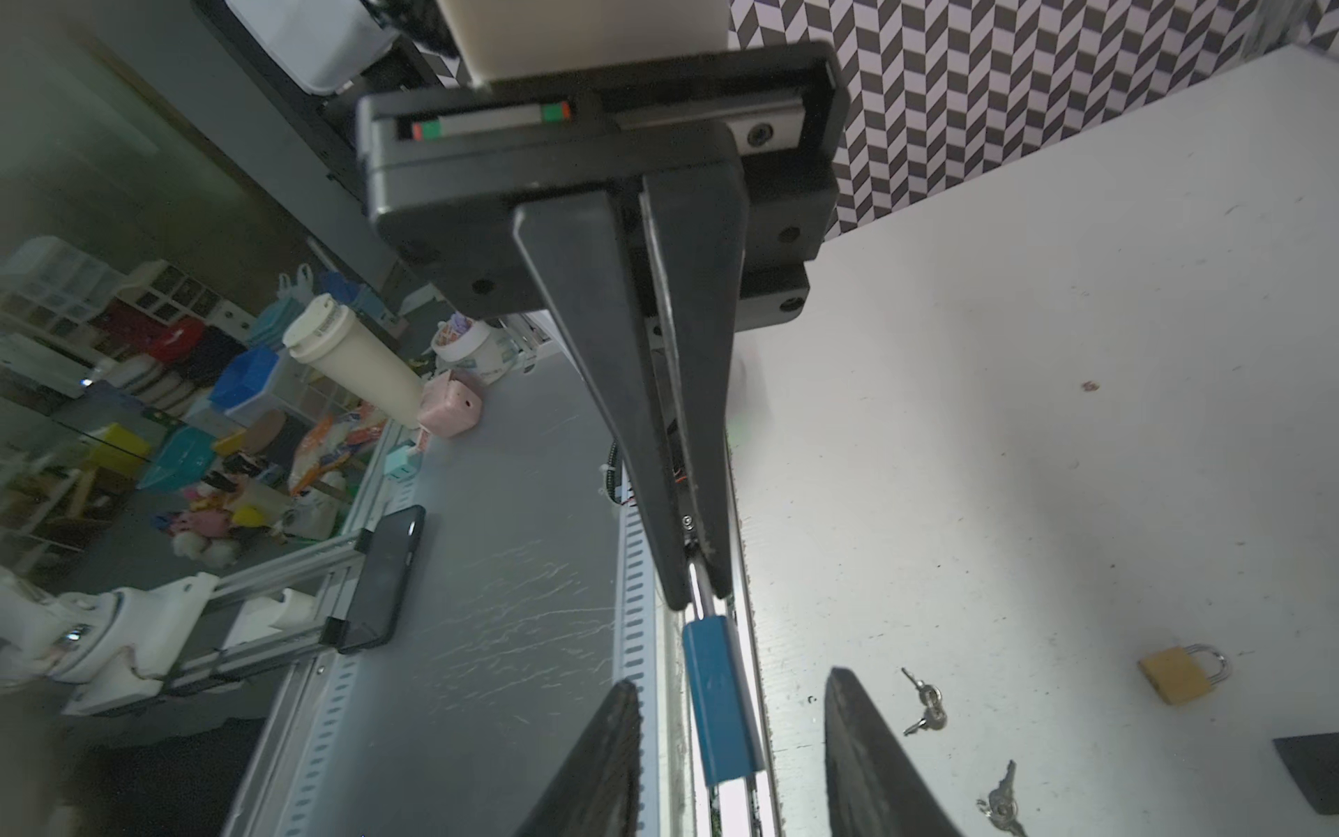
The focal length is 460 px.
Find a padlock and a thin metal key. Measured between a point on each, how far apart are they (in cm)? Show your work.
Padlock: at (1174, 672), depth ≈ 28.4 cm
Thin metal key: at (932, 722), depth ≈ 31.8 cm
Difference in the image plane ≈ 14.3 cm
Depth difference = 31.8 - 28.4 = 3.4 cm
Straight-line distance = √(difference in the image plane² + depth difference²) = √(14.3² + 3.4²) = 14.7 cm
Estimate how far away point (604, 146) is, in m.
0.088
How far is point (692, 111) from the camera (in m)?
0.096
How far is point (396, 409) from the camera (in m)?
0.682
